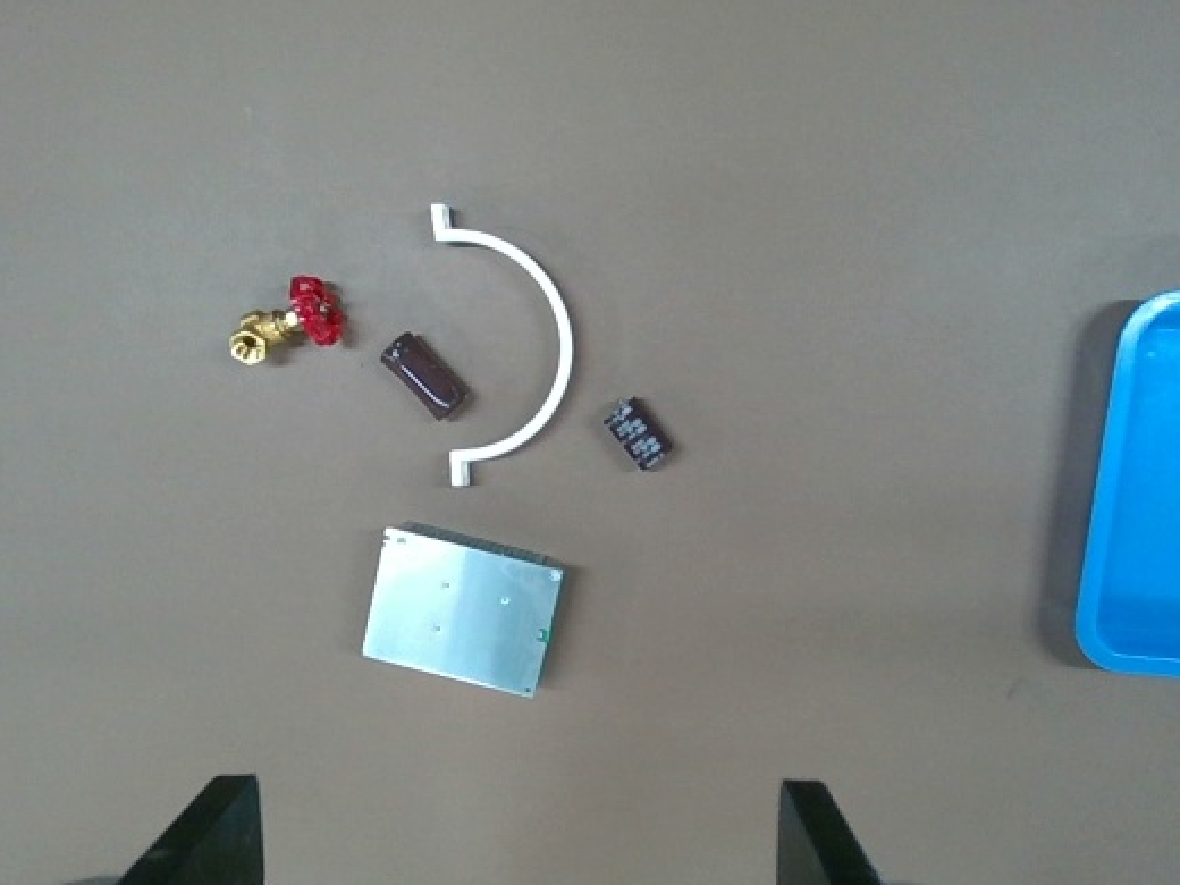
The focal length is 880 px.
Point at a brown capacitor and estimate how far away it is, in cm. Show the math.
Pixel: (409, 355)
Edges: (392, 342), (458, 408)
Apparent span = √((458 - 392)² + (408 - 342)²) = 93 px
True span ≈ 6.5 cm
Depth = focal length · true span / apparent span = 880 · 6.5 / 93 = 61.5 cm
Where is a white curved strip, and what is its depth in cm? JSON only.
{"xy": [464, 457], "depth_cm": 62.7}
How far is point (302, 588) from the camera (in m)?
0.675
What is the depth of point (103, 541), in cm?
67.9
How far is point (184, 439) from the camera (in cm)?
66.4
